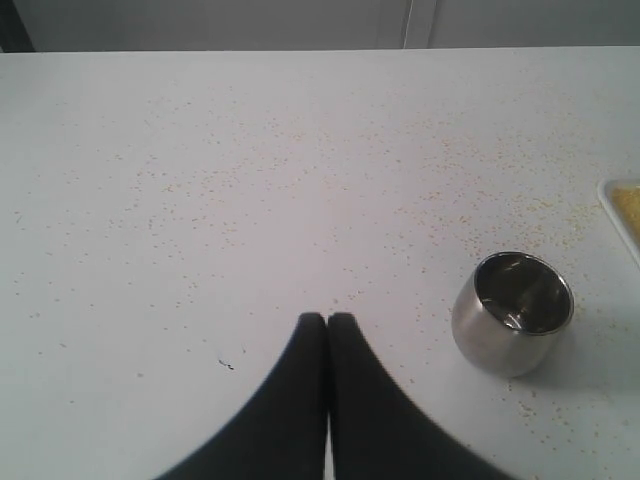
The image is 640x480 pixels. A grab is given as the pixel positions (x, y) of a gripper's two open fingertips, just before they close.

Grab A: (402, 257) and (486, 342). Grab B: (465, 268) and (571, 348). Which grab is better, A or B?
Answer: B

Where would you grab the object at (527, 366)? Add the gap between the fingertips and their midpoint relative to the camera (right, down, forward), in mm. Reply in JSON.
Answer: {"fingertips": [[454, 275], [572, 344]], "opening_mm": 90, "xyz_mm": [139, 65, 359]}

